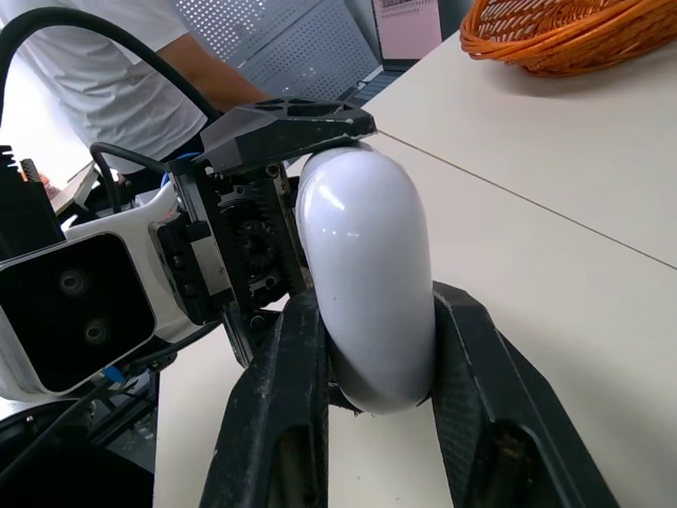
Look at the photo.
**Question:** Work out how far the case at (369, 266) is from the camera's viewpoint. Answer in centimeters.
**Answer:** 6.8

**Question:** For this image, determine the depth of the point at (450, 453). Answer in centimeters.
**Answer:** 7.0

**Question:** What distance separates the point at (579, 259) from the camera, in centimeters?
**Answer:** 27.9

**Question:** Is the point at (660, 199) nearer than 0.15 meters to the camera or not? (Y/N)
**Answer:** N

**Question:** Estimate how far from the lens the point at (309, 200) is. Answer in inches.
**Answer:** 2.9

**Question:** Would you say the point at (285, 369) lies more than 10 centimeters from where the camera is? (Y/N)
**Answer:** N

